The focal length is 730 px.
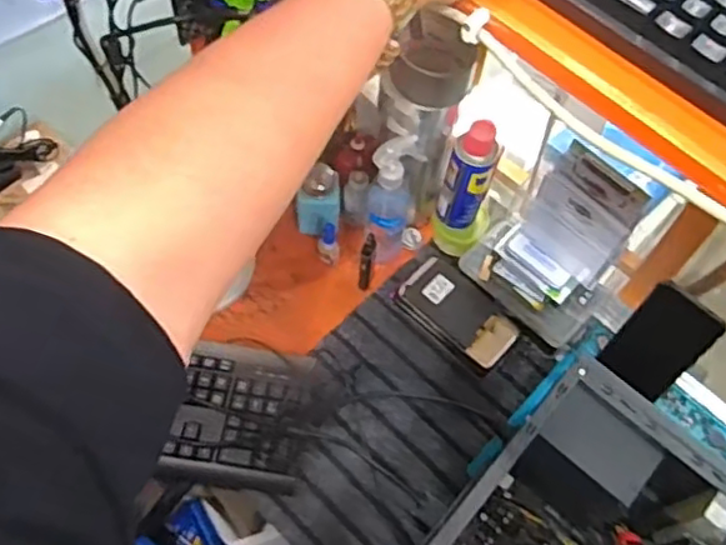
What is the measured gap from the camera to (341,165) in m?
0.897

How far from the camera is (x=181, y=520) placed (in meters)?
0.923

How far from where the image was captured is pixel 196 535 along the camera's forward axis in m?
0.922

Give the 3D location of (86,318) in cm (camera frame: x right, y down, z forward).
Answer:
(-9.9, 1.6, 26.9)

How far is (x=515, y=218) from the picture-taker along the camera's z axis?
2.779 ft

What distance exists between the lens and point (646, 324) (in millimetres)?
773

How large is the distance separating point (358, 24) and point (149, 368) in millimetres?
210

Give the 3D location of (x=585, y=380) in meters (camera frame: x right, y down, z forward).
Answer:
(0.207, 0.100, 0.681)

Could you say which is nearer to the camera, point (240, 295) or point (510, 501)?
point (510, 501)

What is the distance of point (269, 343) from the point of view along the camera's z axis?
87.8cm

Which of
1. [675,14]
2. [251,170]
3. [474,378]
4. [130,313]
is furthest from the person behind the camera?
[474,378]

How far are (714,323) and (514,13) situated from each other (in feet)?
1.519

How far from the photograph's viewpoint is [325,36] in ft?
1.226

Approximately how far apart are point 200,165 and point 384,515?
0.564m

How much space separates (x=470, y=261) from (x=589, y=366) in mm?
232

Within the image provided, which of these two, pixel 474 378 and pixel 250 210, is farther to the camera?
pixel 474 378

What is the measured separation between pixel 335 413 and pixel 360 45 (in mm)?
518

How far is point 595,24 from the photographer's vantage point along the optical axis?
1.352 feet

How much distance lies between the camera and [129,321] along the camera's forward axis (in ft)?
0.912

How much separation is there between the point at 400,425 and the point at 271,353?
16.8 centimetres

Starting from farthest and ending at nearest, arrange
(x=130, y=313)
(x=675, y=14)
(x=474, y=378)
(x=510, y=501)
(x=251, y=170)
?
(x=474, y=378) → (x=510, y=501) → (x=675, y=14) → (x=251, y=170) → (x=130, y=313)

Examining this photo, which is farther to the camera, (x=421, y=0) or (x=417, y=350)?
(x=417, y=350)

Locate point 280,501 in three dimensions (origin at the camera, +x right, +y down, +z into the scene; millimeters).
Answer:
(-88, 244, 798)
